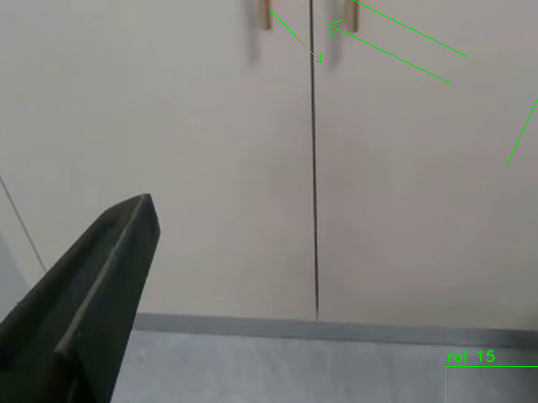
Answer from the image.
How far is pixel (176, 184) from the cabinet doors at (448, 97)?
347 mm

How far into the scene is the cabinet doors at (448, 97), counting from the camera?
565 mm

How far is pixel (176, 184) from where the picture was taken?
685 mm

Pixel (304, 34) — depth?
545 mm

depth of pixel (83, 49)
584 mm

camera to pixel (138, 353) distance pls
932 mm

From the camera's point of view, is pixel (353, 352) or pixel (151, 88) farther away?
pixel (353, 352)

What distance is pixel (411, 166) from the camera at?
628 mm

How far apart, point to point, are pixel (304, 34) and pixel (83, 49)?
237 mm

